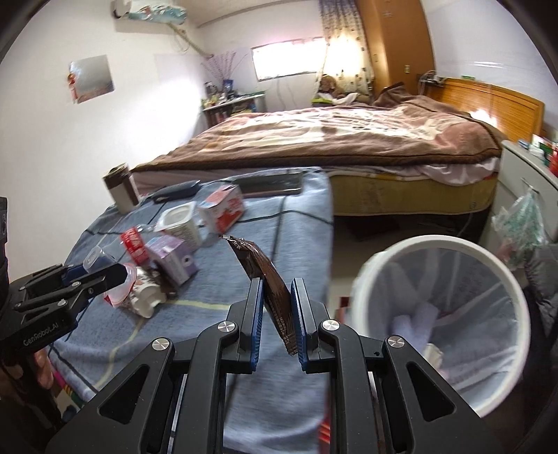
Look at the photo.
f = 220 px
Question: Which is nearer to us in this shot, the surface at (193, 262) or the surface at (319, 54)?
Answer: surface at (193, 262)

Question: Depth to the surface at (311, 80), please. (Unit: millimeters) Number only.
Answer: 2212

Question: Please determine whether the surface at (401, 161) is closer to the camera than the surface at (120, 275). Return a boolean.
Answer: False

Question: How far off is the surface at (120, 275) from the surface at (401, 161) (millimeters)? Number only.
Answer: 816

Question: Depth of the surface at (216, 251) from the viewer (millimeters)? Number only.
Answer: 308

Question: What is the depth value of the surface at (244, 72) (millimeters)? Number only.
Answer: 2290

